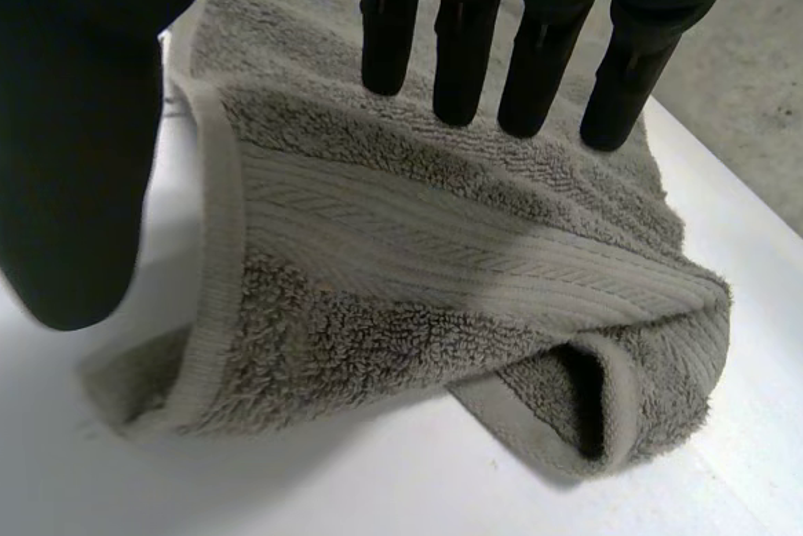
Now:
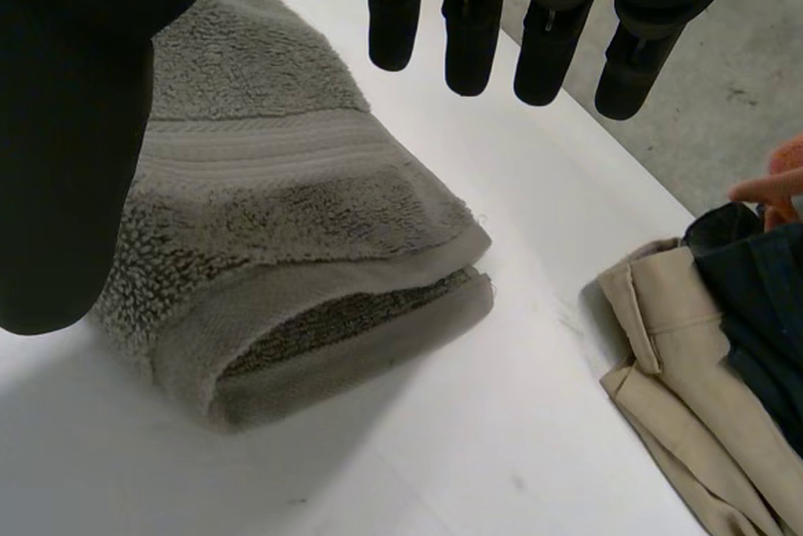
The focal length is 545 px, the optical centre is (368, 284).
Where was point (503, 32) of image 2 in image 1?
[709, 152]
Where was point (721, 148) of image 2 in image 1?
out of view
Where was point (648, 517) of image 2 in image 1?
out of view
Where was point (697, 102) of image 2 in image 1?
out of view
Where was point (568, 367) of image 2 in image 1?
out of view
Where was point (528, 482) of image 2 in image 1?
out of view
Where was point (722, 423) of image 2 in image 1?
out of view
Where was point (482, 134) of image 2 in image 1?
[749, 268]
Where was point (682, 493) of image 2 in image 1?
out of view
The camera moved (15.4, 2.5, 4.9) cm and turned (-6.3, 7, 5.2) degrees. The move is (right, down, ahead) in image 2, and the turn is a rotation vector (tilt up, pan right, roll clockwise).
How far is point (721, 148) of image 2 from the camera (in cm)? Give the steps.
Same point in image 1: out of view, so can't triangulate
Depth by eye ≈ 55.7 cm
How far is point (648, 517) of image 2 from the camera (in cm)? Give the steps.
Same point in image 1: out of view, so can't triangulate
Depth by eye ≈ 24.1 cm
